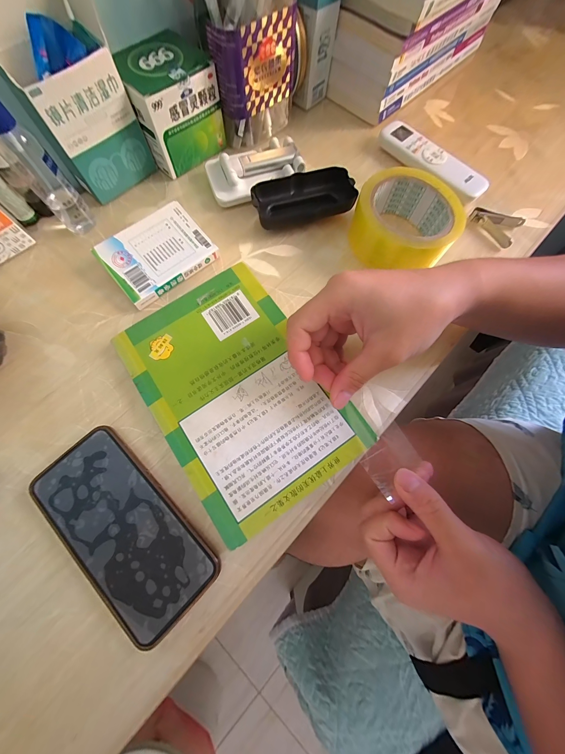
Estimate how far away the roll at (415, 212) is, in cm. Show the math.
Edges: (351, 220), (466, 220)
Actual size across the view ≈ 12.2 cm
Size in the image = 466 - 351 = 115 px
Focal length ≈ 260 px
Depth = focal length * actual size / size in the image = 260 * 12.2 / 115 = 27.6 cm
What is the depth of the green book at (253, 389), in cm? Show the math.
Edges: (168, 304), (307, 495)
Actual size across the view ≈ 20.5 cm
Size in the image = sqrt((307 - 168)^2 + (495 - 304)^2) = 236 px
Depth = focal length * actual size / size in the image = 260 * 20.5 / 236 = 22.6 cm
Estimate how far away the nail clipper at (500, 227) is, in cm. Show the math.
Edges: (469, 216), (512, 243)
Actual size across the view ≈ 5.9 cm
Size in the image = sqrt((512 - 469)^2 + (243 - 216)^2) = 51 px
Depth = focal length * actual size / size in the image = 260 * 5.9 / 51 = 30.1 cm
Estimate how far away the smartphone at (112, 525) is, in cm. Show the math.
Edges: (60, 457), (184, 614)
Actual size across the view ≈ 15.4 cm
Size in the image = sqrt((184 - 60)^2 + (614 - 457)^2) = 200 px
Depth = focal length * actual size / size in the image = 260 * 15.4 / 200 = 20.0 cm
